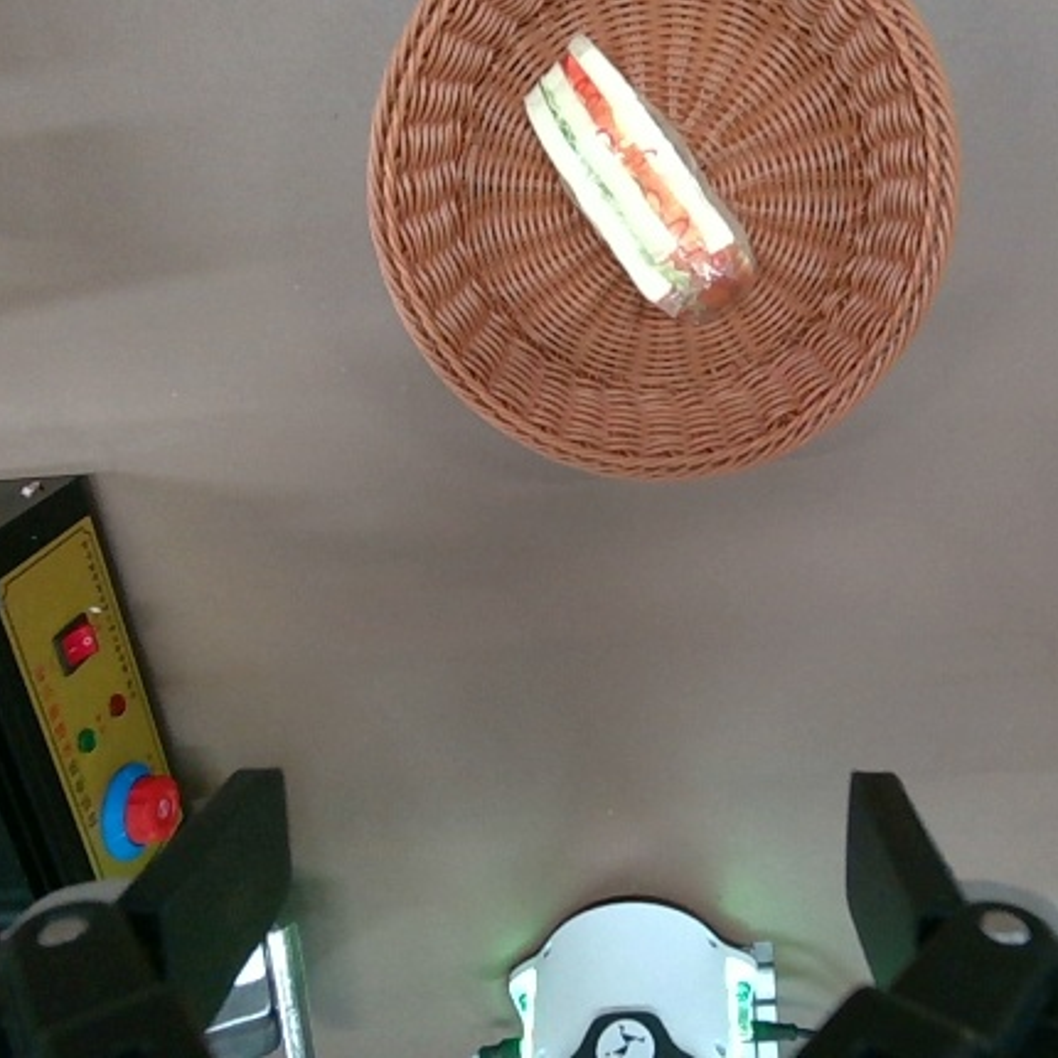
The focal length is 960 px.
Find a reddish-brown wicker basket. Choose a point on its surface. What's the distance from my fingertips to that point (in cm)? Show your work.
Where the fingertips would meet: pixel (575, 786), depth ≈ 16.3 cm
Reddish-brown wicker basket: pixel (746, 13), depth ≈ 47.8 cm
Forward = object depth − fingertip depth = 47.8 − 16.3 = 31.5 cm
Right of the fingertips ≈ 6.2 cm
Down from the fingertips ≈ -28.7 cm
Total distance = √(forward² + right² + down²) = √(31.5² + 6.2² + (-28.7)²) = 43.1 cm
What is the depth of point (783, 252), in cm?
52.2
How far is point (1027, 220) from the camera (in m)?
0.529
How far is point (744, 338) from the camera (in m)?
0.539
